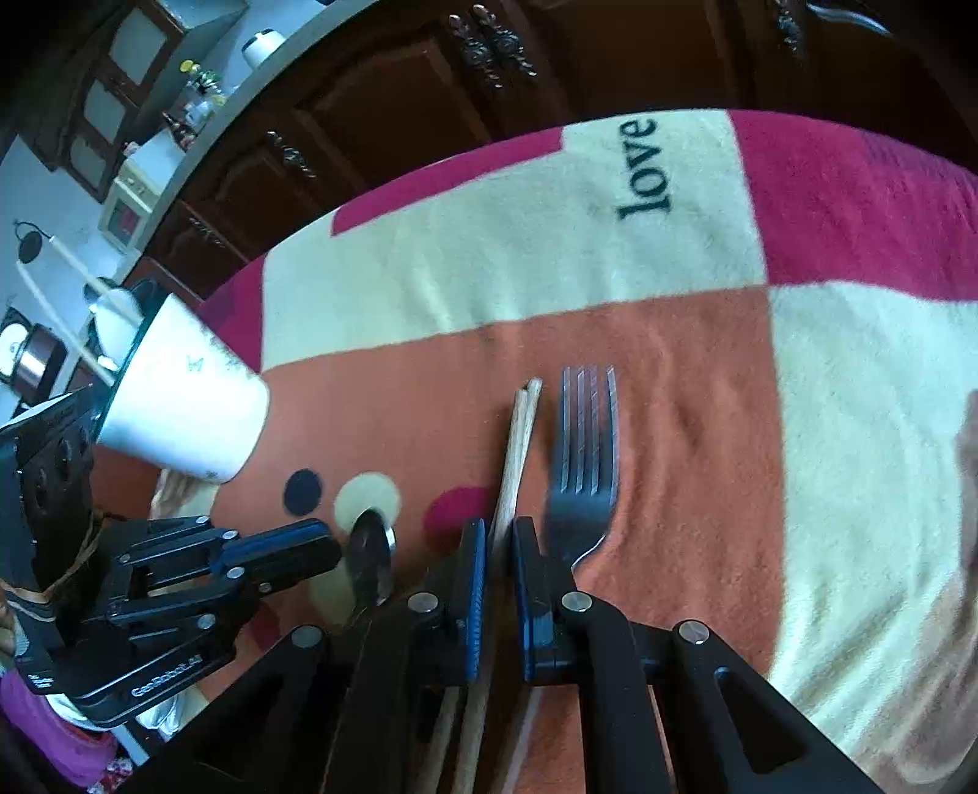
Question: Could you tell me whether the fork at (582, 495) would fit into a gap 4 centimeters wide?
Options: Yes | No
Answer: Yes

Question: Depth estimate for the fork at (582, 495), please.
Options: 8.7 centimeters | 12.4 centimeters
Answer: 12.4 centimeters

